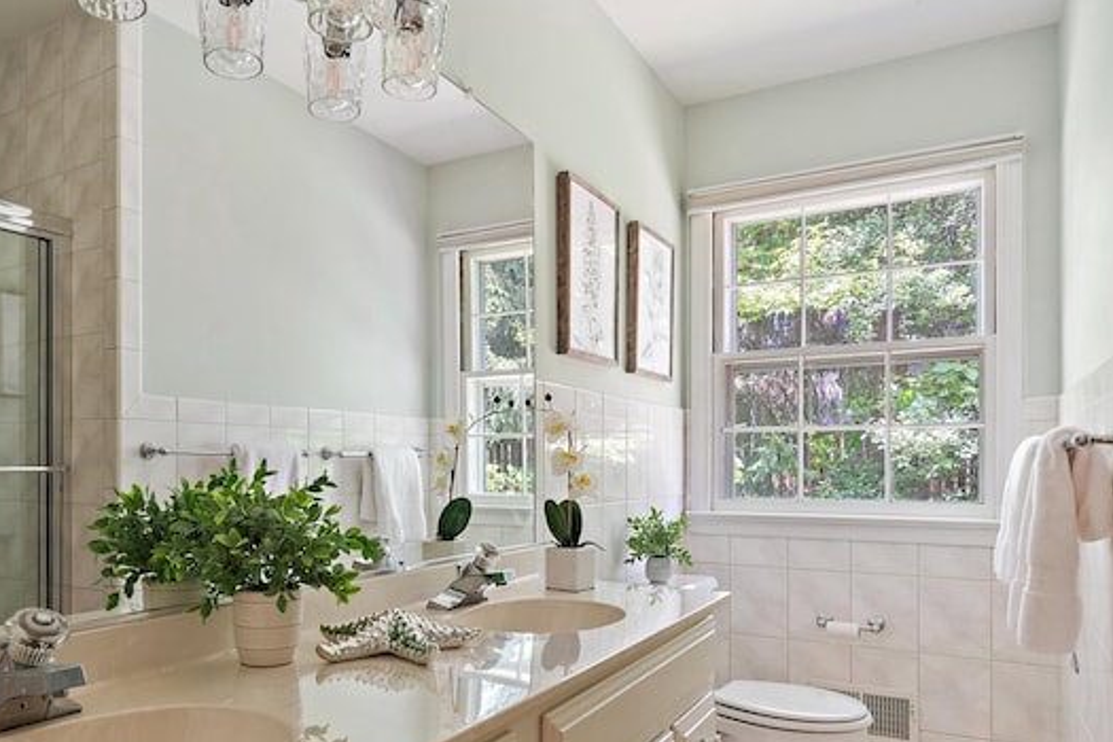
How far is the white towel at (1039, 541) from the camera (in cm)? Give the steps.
Opposite edges: (1043, 433), (1040, 654)
Real size: about 38.2 cm
Size in the image = sqrt((1043 - 1040)^2 + (654 - 433)^2) = 221 px
Focal length: about 850 px
Depth = focal length * real size / size in the image = 850 * 38.2 / 221 = 146.9 cm
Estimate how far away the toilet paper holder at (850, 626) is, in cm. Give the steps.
Opposite edges: (815, 624), (886, 628)
Real size: about 25.6 cm
Size in the image = sqrt((886 - 815)^2 + (628 - 624)^2) = 71 px
Depth = focal length * real size / size in the image = 850 * 25.6 / 71 = 306.5 cm
